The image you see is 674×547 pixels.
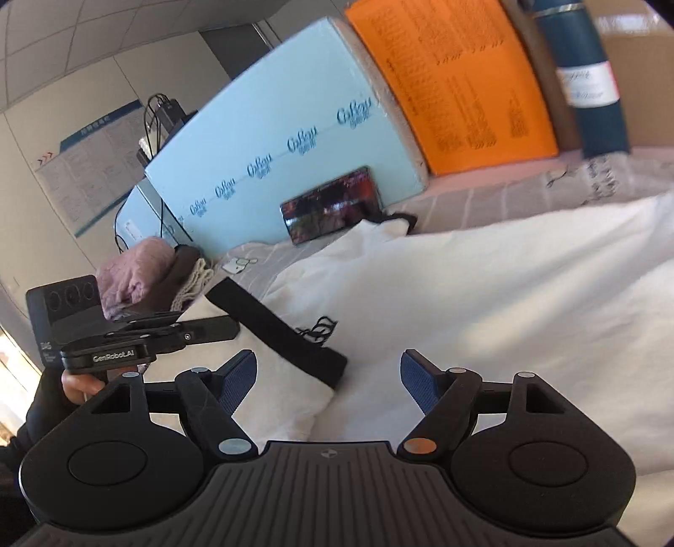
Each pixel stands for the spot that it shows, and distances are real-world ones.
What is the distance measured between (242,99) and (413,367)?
44.0 cm

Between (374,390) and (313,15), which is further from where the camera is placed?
(313,15)

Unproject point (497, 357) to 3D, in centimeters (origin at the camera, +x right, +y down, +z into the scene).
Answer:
(9.1, 4.1, 14.5)

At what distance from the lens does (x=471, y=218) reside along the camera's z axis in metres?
0.283

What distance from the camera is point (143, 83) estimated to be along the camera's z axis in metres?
2.127

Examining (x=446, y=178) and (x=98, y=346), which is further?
(x=446, y=178)

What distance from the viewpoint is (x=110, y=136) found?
1958 mm

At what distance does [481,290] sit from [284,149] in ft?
1.153

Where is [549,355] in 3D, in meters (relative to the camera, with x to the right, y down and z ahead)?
(0.113, 0.038, 0.126)

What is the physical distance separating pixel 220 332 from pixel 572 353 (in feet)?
0.646

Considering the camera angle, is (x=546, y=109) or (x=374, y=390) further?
(x=546, y=109)

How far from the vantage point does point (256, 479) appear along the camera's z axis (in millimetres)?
46

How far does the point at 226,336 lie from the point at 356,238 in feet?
0.590

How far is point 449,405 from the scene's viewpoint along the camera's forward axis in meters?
0.070

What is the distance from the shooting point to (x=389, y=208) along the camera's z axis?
0.414 metres

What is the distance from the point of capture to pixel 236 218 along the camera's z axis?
1.754 ft

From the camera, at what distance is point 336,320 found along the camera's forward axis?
0.770 feet

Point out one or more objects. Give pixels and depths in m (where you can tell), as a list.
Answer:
- shirt [484, 303]: 0.176 m
- black cuff band [290, 343]
- small crown logo [320, 328]: 0.237 m
